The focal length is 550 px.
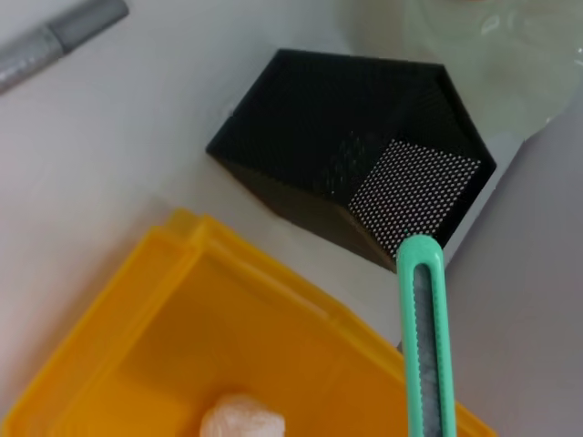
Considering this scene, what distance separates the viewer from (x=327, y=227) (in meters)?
0.267

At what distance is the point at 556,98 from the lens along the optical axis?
399 mm

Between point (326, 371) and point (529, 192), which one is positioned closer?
point (326, 371)

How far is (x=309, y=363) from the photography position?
1.263ft

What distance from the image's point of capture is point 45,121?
0.239 meters

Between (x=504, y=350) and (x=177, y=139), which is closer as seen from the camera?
(x=177, y=139)

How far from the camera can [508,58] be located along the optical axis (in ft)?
1.330

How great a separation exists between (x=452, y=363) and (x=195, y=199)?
9.87 inches

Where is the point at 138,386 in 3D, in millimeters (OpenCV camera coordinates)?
(-87, 91, 304)

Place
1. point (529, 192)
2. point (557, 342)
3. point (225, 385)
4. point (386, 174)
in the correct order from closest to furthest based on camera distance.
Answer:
1. point (386, 174)
2. point (225, 385)
3. point (557, 342)
4. point (529, 192)

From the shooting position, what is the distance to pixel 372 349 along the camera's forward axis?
23.2 cm

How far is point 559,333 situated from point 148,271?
0.295 meters

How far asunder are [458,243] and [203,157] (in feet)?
0.857

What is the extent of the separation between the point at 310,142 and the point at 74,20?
108 mm

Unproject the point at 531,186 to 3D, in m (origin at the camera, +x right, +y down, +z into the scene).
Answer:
(0.192, -0.028, 0.457)

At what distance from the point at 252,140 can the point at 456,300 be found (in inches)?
10.11

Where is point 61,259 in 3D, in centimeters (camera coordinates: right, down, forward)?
(-11.1, 1.9, 26.1)

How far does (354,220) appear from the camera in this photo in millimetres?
221

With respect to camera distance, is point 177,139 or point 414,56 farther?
point 414,56

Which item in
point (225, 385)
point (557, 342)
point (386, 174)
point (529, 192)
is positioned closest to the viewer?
point (386, 174)

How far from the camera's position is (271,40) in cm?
29.8

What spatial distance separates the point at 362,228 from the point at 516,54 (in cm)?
26.0

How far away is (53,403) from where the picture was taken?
0.225 m
